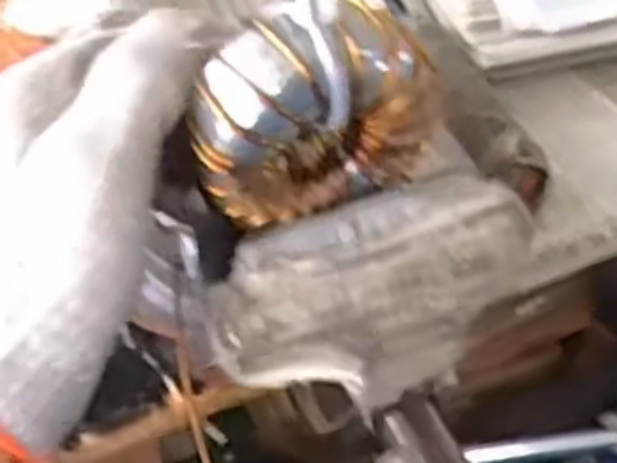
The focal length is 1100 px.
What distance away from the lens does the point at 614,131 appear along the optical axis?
1.816 ft

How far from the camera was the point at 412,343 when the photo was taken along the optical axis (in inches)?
13.58

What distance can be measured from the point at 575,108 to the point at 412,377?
258mm

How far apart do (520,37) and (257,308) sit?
11.33 inches

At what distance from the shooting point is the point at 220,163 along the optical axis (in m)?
0.32

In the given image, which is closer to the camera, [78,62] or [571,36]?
[78,62]

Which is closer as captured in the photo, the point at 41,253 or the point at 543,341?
the point at 41,253

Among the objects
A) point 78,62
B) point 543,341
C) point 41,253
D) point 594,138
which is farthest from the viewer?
point 543,341

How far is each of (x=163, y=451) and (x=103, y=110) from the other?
2.934 ft

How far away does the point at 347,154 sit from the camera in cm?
34.6

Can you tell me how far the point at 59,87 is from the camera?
12.59 inches

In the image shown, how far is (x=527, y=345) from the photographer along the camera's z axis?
113.6 centimetres

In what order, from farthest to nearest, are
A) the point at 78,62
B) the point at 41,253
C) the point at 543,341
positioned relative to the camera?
the point at 543,341 > the point at 78,62 > the point at 41,253

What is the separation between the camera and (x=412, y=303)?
0.34 metres

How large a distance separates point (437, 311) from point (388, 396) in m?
0.03

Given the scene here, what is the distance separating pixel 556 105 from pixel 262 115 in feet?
0.96

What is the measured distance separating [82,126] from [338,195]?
86mm

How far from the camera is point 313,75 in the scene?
0.995ft

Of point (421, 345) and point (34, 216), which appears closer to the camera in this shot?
point (34, 216)

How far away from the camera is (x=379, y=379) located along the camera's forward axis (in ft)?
1.14

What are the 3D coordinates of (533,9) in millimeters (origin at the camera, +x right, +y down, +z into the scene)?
(115, -114, 562)

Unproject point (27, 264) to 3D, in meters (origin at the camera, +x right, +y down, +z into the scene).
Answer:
(-0.075, 0.009, 0.294)

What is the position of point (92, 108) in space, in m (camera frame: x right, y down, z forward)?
(-0.059, -0.034, 0.304)
